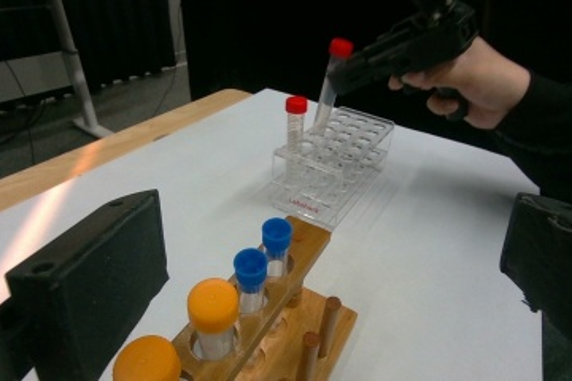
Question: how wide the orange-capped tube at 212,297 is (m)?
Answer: 0.019

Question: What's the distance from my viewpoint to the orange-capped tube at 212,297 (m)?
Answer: 0.142

